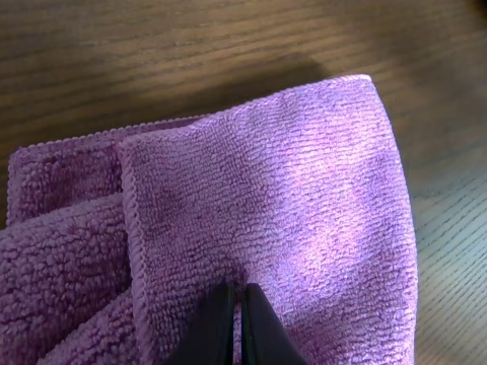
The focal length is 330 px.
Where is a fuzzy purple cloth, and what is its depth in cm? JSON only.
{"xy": [249, 194], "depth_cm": 10.7}
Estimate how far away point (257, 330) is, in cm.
6.6
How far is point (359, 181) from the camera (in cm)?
12.7
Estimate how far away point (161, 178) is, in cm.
10.6
